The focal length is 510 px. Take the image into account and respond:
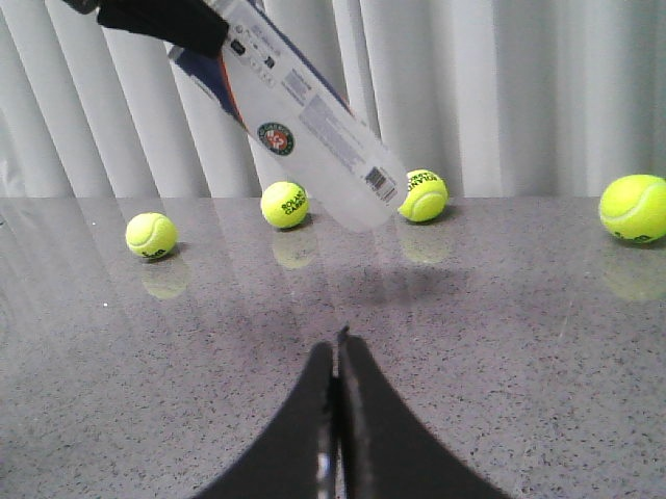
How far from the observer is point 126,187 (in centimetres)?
111.7

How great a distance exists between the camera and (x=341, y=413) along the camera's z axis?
90 mm

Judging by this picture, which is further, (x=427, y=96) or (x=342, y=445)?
(x=427, y=96)

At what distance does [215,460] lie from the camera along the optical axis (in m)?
0.35

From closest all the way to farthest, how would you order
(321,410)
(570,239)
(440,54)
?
(321,410) < (570,239) < (440,54)

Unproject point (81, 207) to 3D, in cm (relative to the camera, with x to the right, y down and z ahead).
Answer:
(-53.6, -6.5, 111.5)

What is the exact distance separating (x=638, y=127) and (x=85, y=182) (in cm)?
106.7

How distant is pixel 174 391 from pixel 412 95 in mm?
493

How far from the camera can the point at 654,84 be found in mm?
584

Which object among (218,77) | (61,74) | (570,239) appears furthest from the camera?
(61,74)

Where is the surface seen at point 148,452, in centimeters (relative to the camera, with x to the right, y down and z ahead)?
(-13.0, 15.4, 37.0)

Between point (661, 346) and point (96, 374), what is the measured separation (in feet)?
1.54

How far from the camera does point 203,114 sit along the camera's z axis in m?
0.92

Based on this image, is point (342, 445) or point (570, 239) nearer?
point (342, 445)

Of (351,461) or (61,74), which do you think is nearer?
(351,461)

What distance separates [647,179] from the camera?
487 mm

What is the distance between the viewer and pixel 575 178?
26.27 inches

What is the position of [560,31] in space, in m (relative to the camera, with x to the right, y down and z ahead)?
(0.271, -0.242, 0.608)

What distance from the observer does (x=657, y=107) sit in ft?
1.95

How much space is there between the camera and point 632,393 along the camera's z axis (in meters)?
0.33

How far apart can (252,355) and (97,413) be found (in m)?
0.13

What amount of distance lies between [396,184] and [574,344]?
18.1 cm

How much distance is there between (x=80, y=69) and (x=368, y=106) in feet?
2.05
